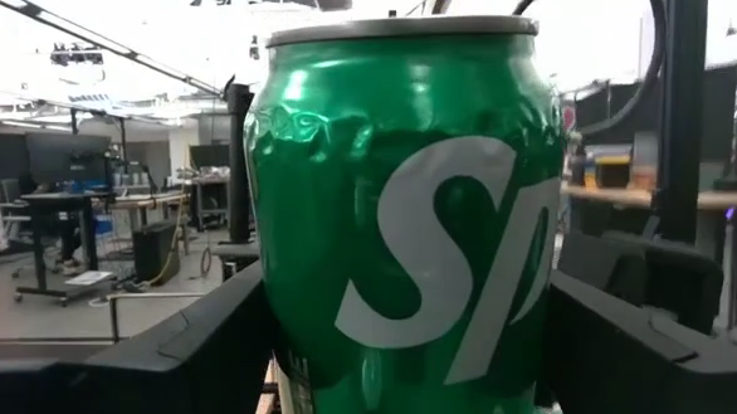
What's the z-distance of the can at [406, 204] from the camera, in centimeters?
6.5
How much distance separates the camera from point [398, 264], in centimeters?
6.8
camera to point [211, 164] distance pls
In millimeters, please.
5252
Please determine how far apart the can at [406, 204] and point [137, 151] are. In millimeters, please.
5543
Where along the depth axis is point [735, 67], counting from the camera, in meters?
2.265
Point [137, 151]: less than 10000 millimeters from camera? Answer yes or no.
Yes.
